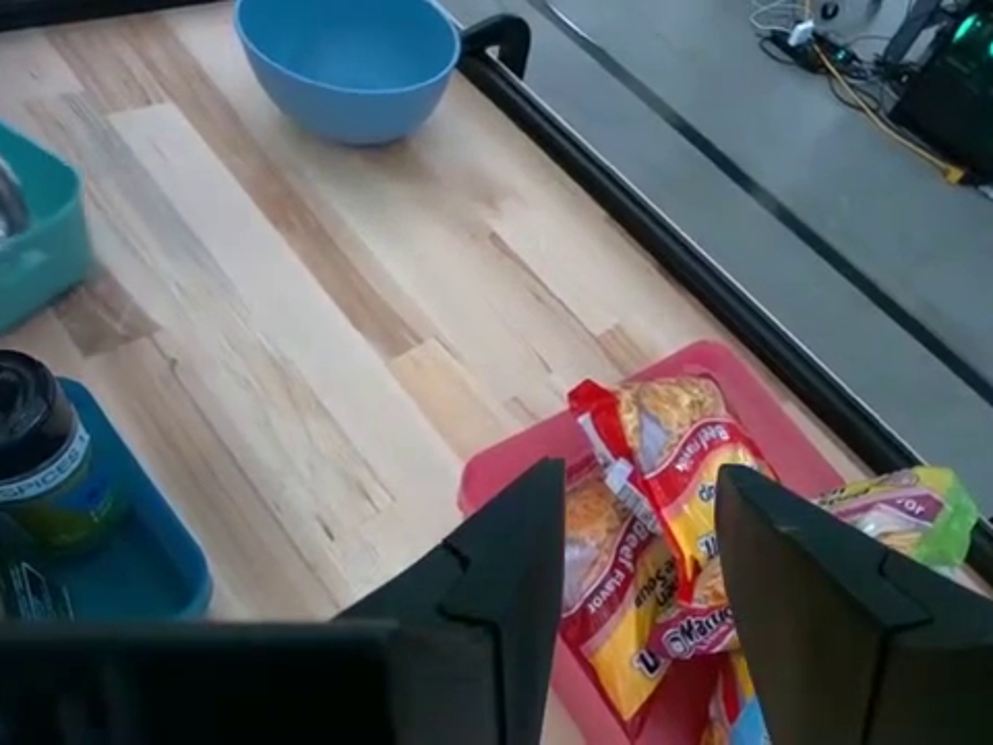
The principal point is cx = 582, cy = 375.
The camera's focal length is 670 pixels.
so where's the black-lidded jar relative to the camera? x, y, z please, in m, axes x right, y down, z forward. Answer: (-0.200, 0.022, 0.231)
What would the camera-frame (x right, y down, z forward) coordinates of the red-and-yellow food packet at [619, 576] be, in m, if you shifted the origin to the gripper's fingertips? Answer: (0.008, 0.077, 0.211)
